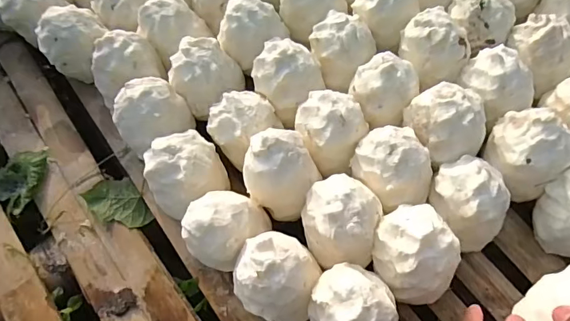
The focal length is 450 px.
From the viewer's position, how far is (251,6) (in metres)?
0.546

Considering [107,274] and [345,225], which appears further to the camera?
[107,274]

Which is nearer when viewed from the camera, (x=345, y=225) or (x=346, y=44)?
(x=345, y=225)

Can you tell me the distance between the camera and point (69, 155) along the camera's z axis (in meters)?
0.596

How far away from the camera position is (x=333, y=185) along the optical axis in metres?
0.466

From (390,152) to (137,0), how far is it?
39.6cm

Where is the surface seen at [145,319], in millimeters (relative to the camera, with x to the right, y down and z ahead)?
(-161, 183, 517)

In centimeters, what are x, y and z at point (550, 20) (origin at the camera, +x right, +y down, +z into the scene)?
(31.4, -16.5, 53.0)

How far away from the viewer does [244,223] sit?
460 millimetres

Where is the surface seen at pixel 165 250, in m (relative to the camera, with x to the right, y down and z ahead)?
(-0.148, 0.111, 0.554)

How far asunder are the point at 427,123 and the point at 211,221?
0.833 ft

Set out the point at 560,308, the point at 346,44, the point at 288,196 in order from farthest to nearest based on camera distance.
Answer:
the point at 346,44, the point at 288,196, the point at 560,308

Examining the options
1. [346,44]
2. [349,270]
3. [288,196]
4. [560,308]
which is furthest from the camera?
[346,44]

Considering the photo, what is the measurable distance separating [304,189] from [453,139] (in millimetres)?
169

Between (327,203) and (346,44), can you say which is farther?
(346,44)

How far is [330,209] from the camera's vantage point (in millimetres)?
447

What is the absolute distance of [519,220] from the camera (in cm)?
53.7

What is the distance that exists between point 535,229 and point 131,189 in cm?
50.0

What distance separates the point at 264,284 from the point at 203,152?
17.0 cm

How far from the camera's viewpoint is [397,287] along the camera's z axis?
453 millimetres

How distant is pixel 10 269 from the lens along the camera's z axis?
1.786 ft

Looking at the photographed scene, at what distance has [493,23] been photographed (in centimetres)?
54.8

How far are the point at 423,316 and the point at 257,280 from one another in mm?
216
